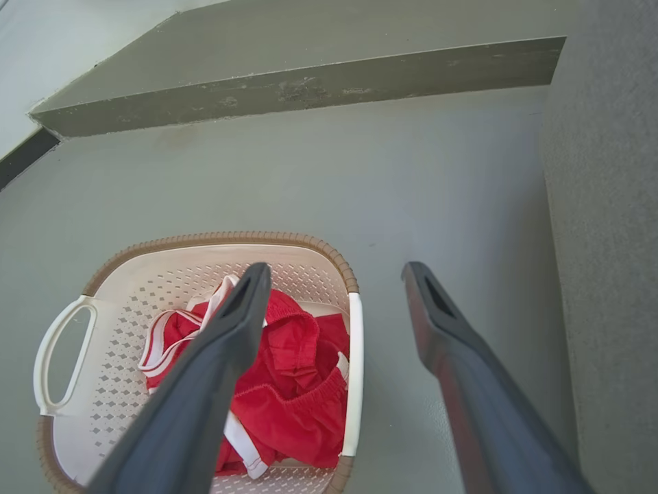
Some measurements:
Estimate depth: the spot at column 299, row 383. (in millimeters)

Depth: 316 millimeters.

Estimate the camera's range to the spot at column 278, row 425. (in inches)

About 12.4 inches from the camera.

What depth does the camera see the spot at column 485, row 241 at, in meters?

Around 0.411 meters.

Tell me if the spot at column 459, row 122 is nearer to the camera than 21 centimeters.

No

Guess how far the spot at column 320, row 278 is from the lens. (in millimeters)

It's 328 millimeters away.

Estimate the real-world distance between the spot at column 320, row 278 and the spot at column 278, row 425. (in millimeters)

approx 143 millimeters

